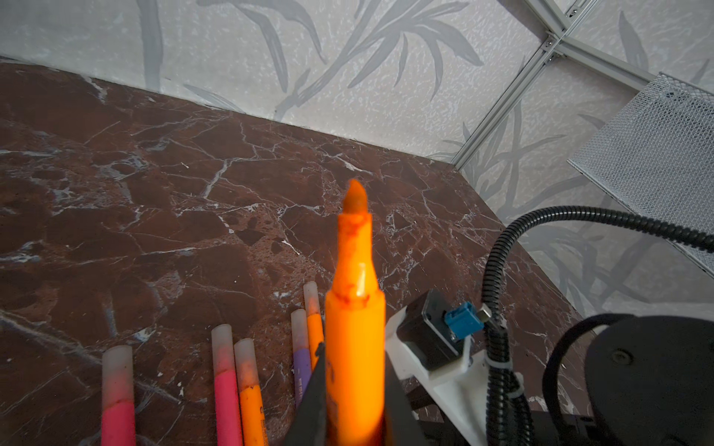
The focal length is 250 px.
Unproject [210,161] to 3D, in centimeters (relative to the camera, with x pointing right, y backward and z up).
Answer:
(-20.1, -34.4, 7.8)

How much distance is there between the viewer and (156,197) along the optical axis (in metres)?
0.28

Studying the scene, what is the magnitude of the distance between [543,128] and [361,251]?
2.691 ft

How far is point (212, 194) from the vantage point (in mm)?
310

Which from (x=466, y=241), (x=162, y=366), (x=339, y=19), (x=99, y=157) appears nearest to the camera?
(x=162, y=366)

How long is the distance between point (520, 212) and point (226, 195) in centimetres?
74.3

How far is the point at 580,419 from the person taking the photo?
0.477 feet

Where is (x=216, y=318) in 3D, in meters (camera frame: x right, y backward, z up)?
(-0.127, -0.226, -0.082)

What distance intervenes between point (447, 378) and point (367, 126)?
0.58 meters

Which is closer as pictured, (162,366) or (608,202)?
(162,366)

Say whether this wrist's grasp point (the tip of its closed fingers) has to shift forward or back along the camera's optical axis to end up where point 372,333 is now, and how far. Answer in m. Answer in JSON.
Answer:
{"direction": "back", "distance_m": 0.035}

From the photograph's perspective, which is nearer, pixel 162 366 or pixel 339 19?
pixel 162 366

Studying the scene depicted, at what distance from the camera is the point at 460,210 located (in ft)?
1.99

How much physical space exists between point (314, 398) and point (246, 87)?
20.60 inches

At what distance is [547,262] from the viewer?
654 millimetres

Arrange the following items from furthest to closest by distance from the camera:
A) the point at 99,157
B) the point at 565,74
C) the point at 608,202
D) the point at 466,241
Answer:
the point at 565,74 → the point at 608,202 → the point at 466,241 → the point at 99,157

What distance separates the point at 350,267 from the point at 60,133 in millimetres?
401

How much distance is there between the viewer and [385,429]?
66 millimetres

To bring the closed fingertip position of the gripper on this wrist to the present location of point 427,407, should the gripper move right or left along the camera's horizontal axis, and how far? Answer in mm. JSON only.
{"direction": "right", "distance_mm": 75}

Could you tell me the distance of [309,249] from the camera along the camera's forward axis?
1.061 ft

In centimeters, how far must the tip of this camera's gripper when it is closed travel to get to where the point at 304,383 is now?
14.9

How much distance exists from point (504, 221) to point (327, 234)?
0.62 metres

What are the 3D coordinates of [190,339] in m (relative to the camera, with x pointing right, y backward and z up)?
(-0.138, -0.208, -0.091)

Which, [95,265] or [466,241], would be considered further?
[466,241]

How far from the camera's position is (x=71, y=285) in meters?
0.20

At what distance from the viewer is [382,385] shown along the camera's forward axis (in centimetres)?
6.3

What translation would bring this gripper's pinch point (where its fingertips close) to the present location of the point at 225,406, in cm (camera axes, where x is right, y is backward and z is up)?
(-9.4, -8.7, -7.4)
